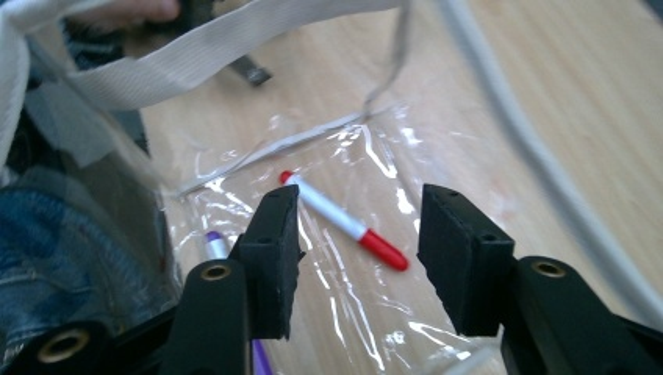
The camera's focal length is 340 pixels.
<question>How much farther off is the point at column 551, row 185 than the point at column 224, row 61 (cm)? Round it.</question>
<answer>About 14 centimeters</answer>
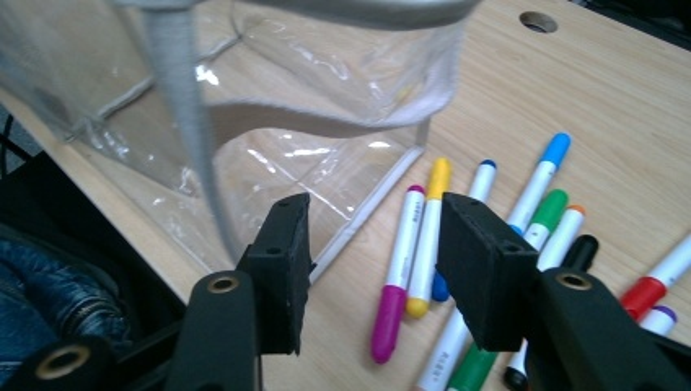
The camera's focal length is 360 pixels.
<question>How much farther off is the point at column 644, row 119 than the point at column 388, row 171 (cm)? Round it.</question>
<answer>About 7 centimeters</answer>
